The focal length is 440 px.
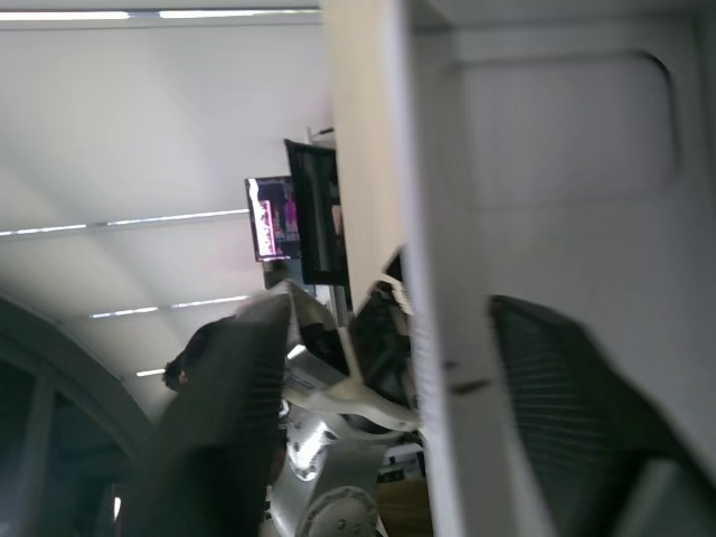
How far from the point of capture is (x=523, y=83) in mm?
110

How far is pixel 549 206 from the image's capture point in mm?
114

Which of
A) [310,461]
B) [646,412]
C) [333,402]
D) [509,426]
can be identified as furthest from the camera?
[310,461]

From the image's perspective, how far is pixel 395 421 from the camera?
23.1 centimetres

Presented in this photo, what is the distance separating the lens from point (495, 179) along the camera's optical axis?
0.112 m

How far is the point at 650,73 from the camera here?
0.379 feet

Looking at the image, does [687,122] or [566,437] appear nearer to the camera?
[566,437]

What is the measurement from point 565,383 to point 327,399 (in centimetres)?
14.9

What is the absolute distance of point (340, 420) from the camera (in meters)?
0.251

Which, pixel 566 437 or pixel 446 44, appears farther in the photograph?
pixel 446 44

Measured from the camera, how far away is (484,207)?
11.1 cm

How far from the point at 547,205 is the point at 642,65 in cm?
4.6

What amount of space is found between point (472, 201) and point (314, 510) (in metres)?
0.263

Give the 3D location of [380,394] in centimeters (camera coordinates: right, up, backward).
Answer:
(1.4, -6.2, -21.8)

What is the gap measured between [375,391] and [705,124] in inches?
6.46

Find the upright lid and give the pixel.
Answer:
(536, 224)

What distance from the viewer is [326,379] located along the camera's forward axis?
202 mm

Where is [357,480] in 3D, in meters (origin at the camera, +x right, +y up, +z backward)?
(0.004, -0.142, -0.292)
